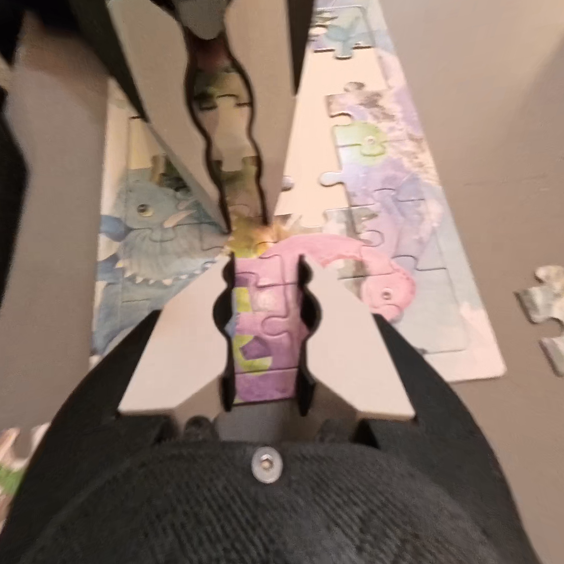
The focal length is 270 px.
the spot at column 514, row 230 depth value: 16.9 cm.
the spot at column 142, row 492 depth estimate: 4.5 cm.
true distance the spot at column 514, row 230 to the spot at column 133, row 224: 23.3 cm.
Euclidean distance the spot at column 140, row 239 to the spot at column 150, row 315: 9.1 cm.
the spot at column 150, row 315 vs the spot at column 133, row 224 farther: The spot at column 133, row 224.
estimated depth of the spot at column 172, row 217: 16.4 cm.
